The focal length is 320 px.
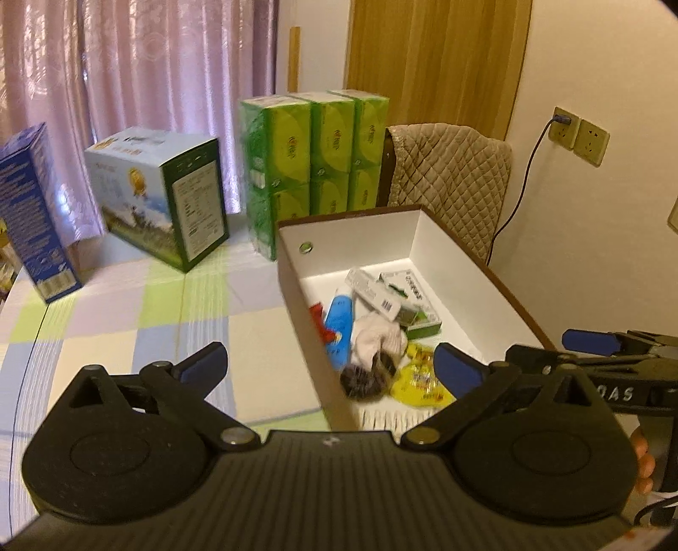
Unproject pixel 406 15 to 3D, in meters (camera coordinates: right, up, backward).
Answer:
(0.149, 0.522, -0.480)

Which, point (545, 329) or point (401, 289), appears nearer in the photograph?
point (401, 289)

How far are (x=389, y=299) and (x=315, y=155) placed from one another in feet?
0.822

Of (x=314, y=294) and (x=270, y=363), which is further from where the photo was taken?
(x=314, y=294)

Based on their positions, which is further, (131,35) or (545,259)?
(131,35)

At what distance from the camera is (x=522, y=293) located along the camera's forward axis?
2.740 ft

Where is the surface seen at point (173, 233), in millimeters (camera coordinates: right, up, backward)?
(-250, 60, -452)

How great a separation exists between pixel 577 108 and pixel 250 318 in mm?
852

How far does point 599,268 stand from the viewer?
22.56 inches

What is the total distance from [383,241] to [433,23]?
499 mm

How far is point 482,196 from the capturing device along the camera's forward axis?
78.5cm

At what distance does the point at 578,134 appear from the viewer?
1.762 ft

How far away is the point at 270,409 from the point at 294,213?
1.022 ft

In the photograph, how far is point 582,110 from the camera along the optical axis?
20.03 inches

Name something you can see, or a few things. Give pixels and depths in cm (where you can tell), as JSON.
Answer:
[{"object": "green-and-white medicine box", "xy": [415, 314], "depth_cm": 41.3}, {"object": "blue tube", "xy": [341, 322], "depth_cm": 43.5}, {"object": "blue box", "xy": [34, 212]}, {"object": "milk carton case", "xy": [165, 191], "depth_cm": 40.2}, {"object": "yellow snack packet", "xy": [420, 382], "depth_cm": 37.9}]

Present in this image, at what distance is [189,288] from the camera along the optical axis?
48.6 cm

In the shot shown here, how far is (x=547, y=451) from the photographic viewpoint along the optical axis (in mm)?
47

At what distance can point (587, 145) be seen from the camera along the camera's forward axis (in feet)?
1.726
